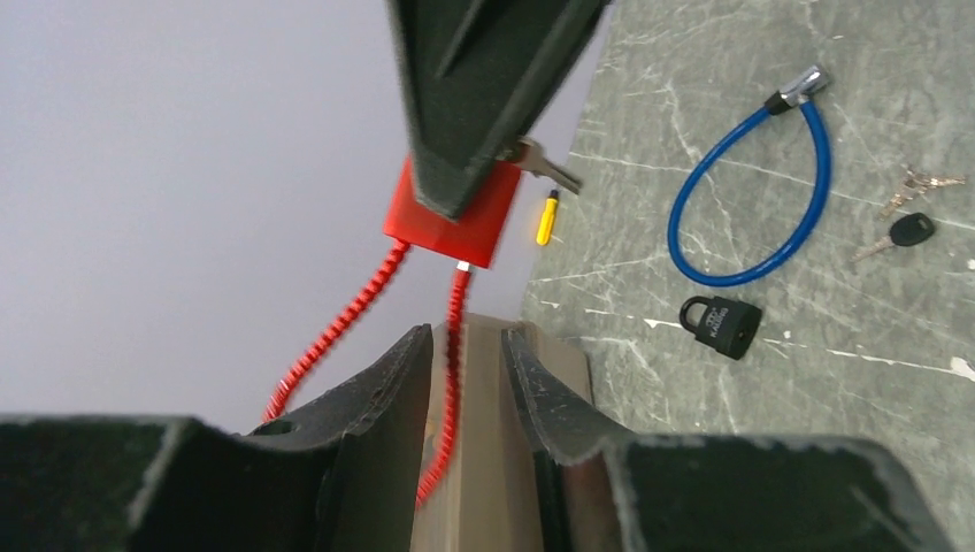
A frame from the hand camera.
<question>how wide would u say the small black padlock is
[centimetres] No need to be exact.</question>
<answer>5</answer>
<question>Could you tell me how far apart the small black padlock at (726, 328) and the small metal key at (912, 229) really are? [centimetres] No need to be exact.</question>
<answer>17</answer>
